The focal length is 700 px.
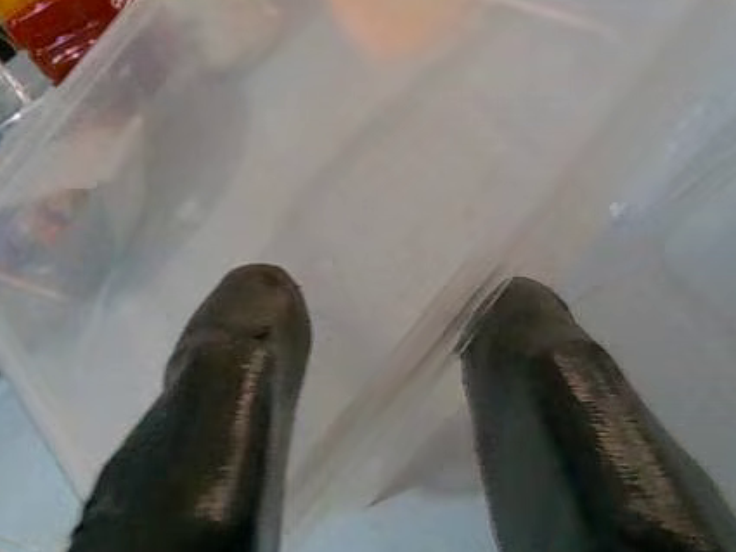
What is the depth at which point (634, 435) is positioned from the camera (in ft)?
0.21

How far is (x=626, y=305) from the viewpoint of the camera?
0.13m

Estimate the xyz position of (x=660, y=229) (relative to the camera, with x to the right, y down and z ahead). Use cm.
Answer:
(5.6, -0.9, 13.7)

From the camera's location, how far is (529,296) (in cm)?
10.2

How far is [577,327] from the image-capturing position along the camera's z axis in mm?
91

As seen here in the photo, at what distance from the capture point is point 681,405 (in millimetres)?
113

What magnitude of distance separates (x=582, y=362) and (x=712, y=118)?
10.7 centimetres

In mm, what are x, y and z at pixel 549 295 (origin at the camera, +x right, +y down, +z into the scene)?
(27, 3, 105)

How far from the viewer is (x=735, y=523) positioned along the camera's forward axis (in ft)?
0.21

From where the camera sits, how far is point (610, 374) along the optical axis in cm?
7.6

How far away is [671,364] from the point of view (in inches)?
4.67

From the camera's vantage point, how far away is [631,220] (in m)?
0.15

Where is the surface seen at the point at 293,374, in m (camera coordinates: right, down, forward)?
(-0.009, 0.012, 0.082)

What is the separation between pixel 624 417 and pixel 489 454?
0.02 meters
